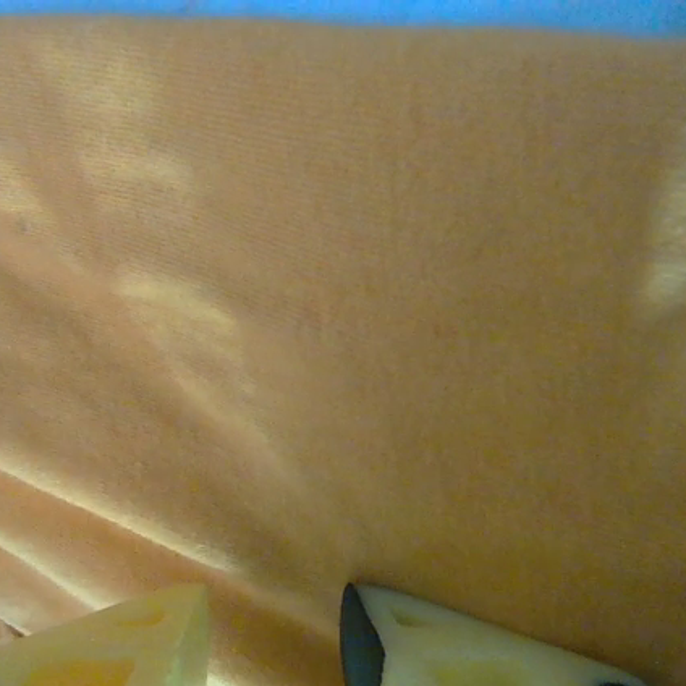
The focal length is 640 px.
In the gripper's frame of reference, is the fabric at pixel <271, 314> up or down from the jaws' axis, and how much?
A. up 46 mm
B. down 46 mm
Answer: A. up 46 mm
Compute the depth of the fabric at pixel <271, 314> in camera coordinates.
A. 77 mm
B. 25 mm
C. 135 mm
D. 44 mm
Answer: A. 77 mm
